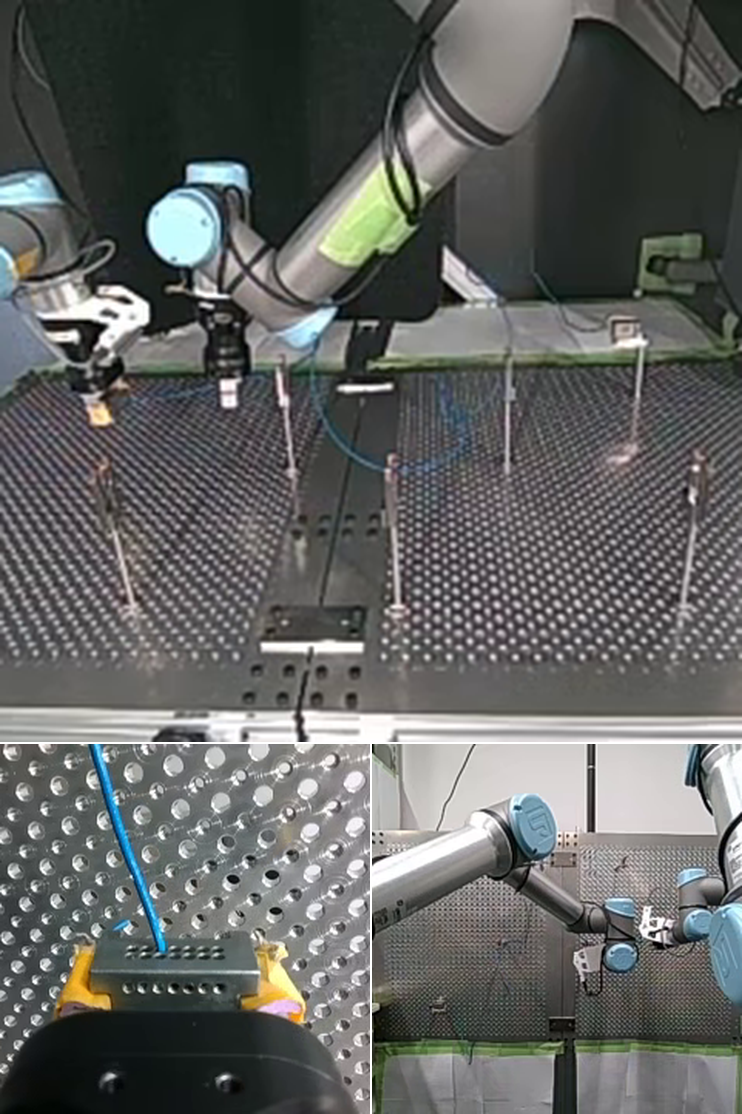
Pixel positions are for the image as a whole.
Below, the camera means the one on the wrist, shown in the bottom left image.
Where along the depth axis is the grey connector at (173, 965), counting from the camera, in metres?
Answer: 0.118 m.
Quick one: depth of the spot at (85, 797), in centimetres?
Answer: 23.5 cm.
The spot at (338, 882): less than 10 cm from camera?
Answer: Nope.
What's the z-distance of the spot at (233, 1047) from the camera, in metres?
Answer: 0.080 m.
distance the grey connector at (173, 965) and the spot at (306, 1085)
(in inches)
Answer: 2.0 in.
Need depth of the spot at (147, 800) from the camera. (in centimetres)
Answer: 23.0 cm.
